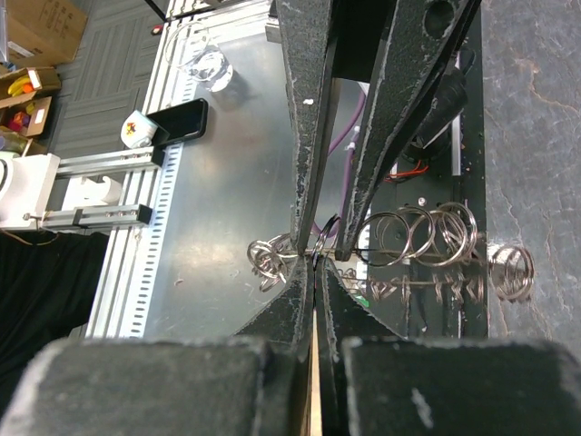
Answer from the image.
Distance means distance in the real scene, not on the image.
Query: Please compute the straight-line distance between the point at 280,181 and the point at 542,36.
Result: They're about 40.8 cm apart.
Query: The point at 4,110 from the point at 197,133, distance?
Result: Roughly 257.9 cm in a straight line.
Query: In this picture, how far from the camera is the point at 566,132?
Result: 44.1 cm.
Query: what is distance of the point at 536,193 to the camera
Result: About 43.6 cm.
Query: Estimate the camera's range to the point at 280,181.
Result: The point at 280,181 sits about 60.0 cm away.
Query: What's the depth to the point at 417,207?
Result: The point at 417,207 sits about 48.8 cm away.
